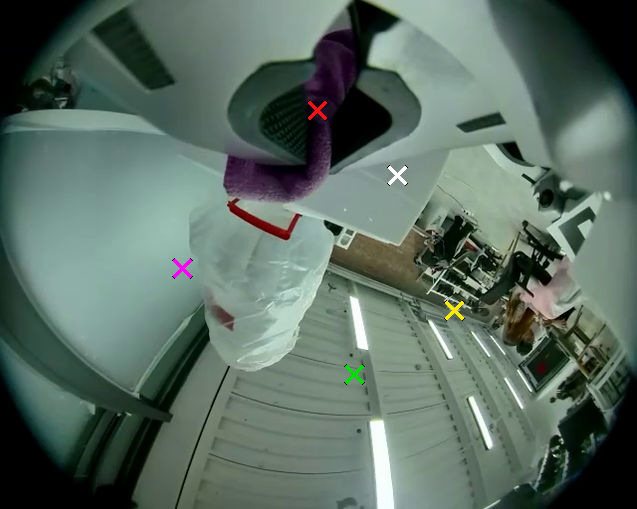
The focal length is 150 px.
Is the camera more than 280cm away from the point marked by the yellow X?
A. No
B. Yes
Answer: B. Yes
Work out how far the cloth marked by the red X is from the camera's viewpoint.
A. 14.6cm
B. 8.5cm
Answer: B. 8.5cm
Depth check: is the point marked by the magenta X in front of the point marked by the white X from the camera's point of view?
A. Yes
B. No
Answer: B. No
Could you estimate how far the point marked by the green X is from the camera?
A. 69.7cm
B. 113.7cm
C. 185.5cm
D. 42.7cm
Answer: C. 185.5cm
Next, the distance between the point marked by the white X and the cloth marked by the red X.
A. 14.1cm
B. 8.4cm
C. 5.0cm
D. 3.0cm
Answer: B. 8.4cm
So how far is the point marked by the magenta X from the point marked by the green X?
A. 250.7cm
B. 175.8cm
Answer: A. 250.7cm
